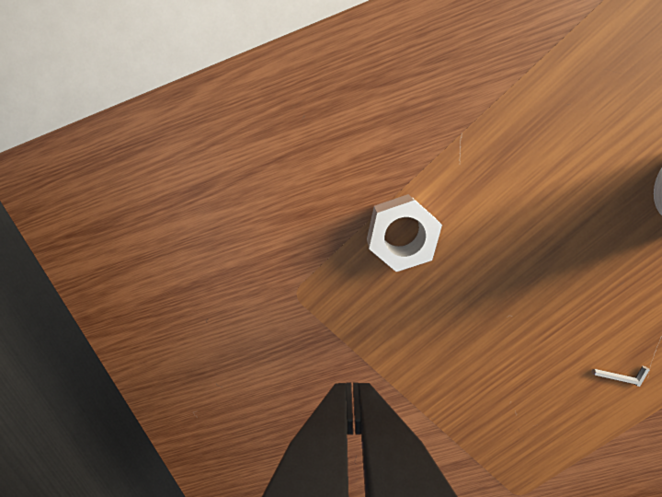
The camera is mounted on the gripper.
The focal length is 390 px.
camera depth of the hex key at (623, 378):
27 centimeters
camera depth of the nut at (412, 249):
24 centimeters
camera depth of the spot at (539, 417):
29 centimeters
